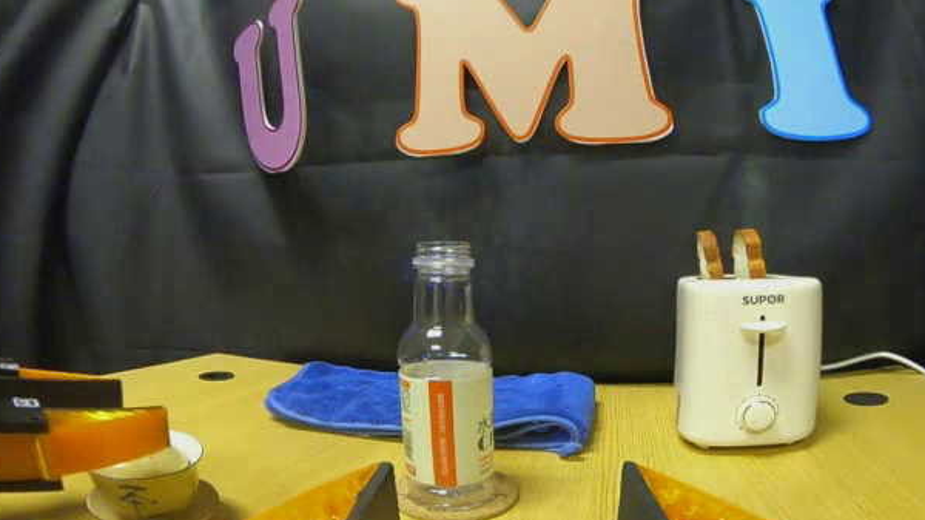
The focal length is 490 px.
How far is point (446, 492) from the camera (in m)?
0.28
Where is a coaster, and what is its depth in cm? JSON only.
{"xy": [458, 503], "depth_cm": 28.0}
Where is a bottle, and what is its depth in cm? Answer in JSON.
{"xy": [443, 381], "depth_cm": 27.7}
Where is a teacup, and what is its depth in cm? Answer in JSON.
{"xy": [147, 482], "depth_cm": 18.4}
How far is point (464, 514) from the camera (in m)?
0.28
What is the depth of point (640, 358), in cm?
60.3
